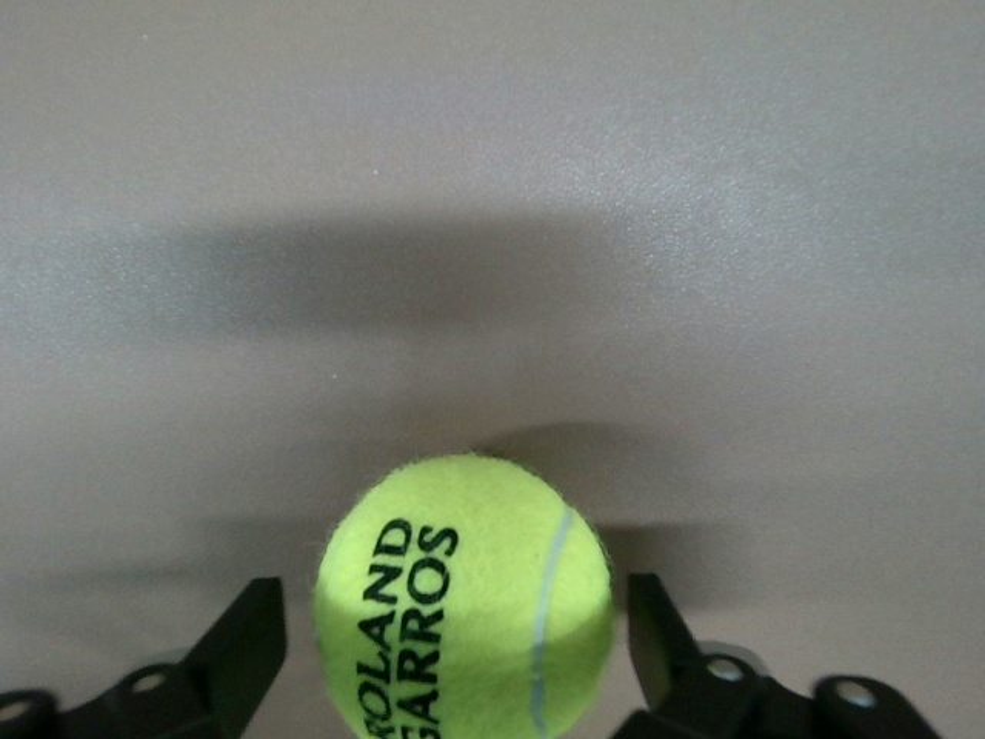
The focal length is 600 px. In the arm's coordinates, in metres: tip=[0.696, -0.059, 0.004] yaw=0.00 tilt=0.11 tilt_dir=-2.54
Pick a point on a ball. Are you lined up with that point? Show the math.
Ball: pixel (464, 591)
Spot straight below the gripper: (456, 588)
Error right in the image: about 0.009 m
Error up in the image: about 0.028 m
Image right, in the arm's axes = (cos(yaw), sin(yaw)) = (cos(0.00), sin(0.00)) = (1.000, 0.000)
Image up, in the arm's axes = (-sin(yaw), cos(yaw)) = (0.000, 1.000)
Move = error right * image right + error up * image up = 0.009 * (1.000, 0.000) + 0.028 * (0.000, 1.000) = (0.009, 0.028) m
Target = tip + move = (0.696, -0.059) + (0.009, 0.028) = (0.705, -0.031) m
Length of the move = sqrt(0.009^2 + 0.028^2) = 0.029 m
Lined up (within 0.02 m)? 0.029 >= 0.02, so no
